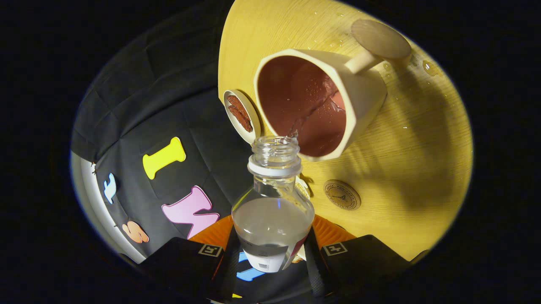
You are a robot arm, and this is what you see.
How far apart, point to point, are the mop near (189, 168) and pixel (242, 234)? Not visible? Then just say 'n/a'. n/a
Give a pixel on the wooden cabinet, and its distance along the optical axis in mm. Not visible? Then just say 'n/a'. n/a
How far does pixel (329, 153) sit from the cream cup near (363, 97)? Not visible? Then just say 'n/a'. 40 mm
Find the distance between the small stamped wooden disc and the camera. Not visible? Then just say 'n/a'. 250 mm
